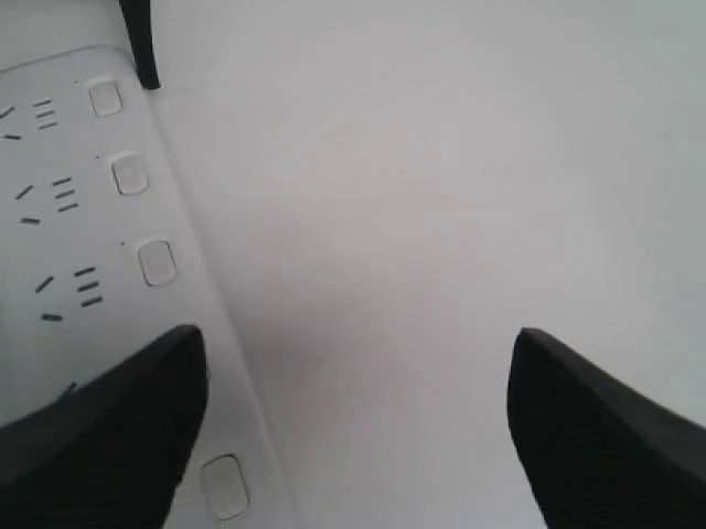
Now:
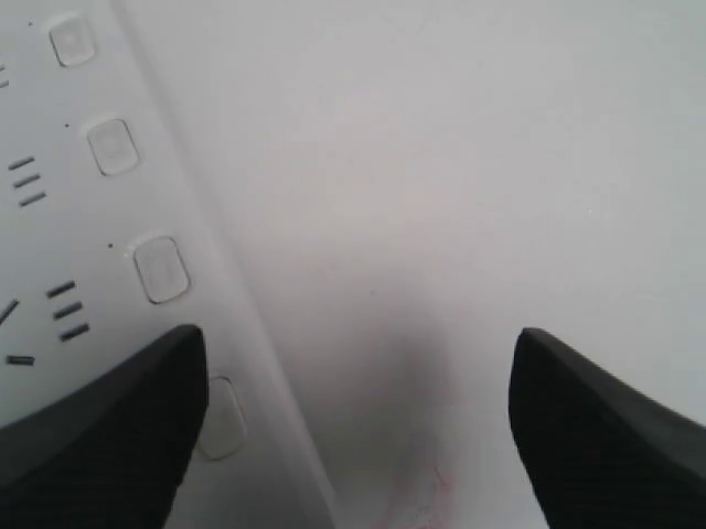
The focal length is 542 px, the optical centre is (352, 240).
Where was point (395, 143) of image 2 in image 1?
[375, 263]
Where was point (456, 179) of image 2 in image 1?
[420, 296]
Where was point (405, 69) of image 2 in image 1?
[387, 204]
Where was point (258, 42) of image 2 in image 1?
[273, 171]
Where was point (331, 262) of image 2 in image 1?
[317, 358]
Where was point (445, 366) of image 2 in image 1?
[400, 450]
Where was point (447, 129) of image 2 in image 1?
[416, 255]
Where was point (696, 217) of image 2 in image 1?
[601, 343]
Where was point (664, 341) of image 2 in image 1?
hidden
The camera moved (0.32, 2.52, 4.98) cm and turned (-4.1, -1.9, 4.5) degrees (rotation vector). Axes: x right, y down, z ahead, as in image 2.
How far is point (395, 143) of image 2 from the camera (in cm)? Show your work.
Match in image 1: (375, 263)
Lens distortion: small
Without the rotation = (375, 263) rotated by (4.1, 1.9, -4.5) degrees = (393, 222)
Shift in y = 222 − 143 = 79 px
Pixels from centre = 222 − 240 = -18 px
Depth = (focal length × move down − pixels from centre × move ahead) / shift = (542 × 2.52 − (-18) × 4.98) / 79 = (1365.84 − (-89.64)) / 79 = 1455.48 / 79 = 18.4 cm
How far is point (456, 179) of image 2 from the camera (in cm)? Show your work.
Match in image 1: (420, 296)
Lens distortion: small
Without the rotation = (420, 296) rotated by (4.1, 1.9, -4.5) degrees = (441, 251)
Shift in y = 251 − 179 = 72 px
Pixels from centre = 251 − 240 = 11 px
Depth = (focal length × move down − pixels from centre × move ahead) / shift = (542 × 2.52 − 11 × 4.98) / 72 = (1365.84 − 54.78) / 72 = 1311.06 / 72 = 18.2 cm
